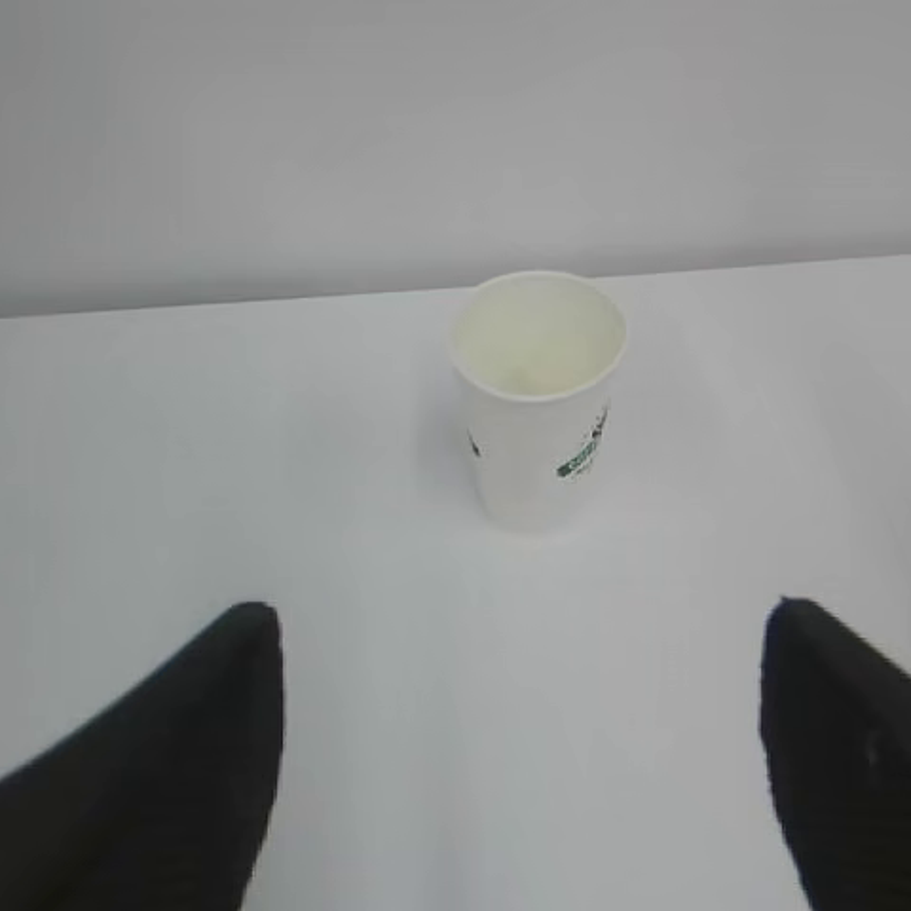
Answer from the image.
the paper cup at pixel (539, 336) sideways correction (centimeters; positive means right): 1.3
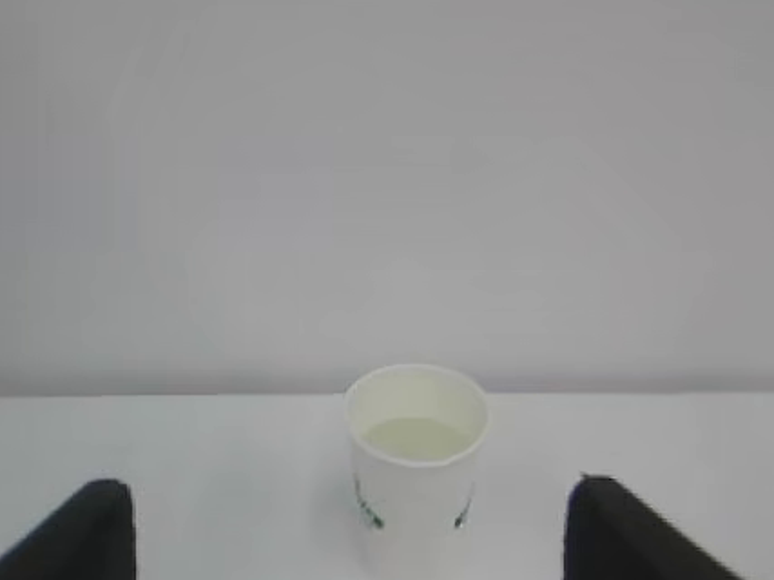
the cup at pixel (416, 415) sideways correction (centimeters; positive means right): 4.4
